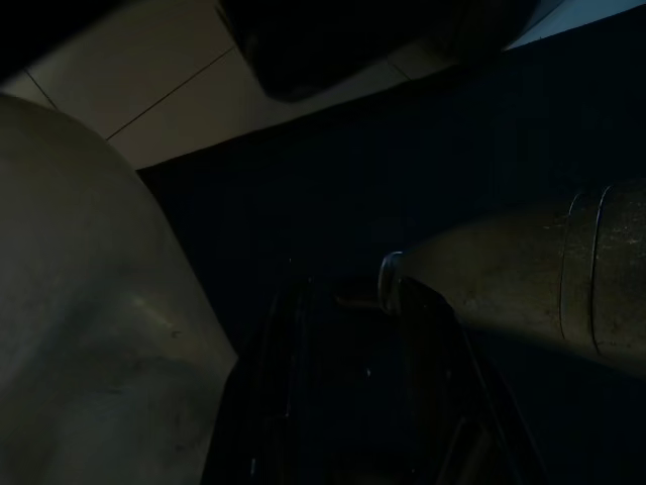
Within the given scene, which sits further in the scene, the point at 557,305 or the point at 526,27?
the point at 526,27

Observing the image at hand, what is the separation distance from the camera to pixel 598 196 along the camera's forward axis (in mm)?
171

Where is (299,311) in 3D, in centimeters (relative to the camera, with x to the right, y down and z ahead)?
(-0.6, 1.6, 9.5)

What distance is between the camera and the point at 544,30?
34.26 inches

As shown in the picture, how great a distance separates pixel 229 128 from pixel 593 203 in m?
0.76

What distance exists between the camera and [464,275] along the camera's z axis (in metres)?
0.23

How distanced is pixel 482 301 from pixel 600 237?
7.5 centimetres

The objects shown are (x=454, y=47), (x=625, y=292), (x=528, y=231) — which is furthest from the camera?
(x=454, y=47)

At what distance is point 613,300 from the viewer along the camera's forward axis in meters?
0.15

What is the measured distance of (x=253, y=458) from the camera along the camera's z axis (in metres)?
0.06

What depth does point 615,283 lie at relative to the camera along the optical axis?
0.15 m

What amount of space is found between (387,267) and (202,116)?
634 millimetres

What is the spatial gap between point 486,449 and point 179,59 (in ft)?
3.16

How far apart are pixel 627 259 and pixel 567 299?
0.03 metres

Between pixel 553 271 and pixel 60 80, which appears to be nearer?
pixel 553 271

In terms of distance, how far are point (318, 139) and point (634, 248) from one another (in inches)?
28.10

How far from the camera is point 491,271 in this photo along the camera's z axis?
0.703 feet

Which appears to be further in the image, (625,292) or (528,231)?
(528,231)

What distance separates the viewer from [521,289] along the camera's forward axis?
0.19m

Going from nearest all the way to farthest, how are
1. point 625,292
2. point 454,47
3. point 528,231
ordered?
point 625,292 → point 528,231 → point 454,47

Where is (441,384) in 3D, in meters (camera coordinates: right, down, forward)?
(0.023, 0.028, 0.078)

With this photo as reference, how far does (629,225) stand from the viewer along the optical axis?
0.15 meters

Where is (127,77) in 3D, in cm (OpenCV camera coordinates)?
(-42.4, -35.8, 84.3)
